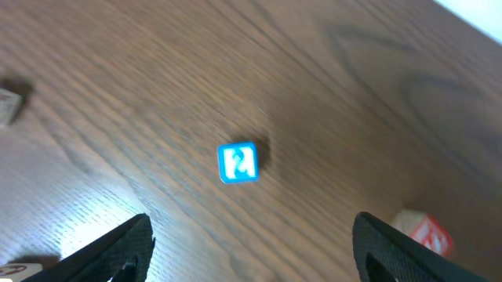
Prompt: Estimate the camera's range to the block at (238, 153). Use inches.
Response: roughly 8.1 in

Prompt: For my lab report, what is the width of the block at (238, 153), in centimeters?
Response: roughly 3.1 cm

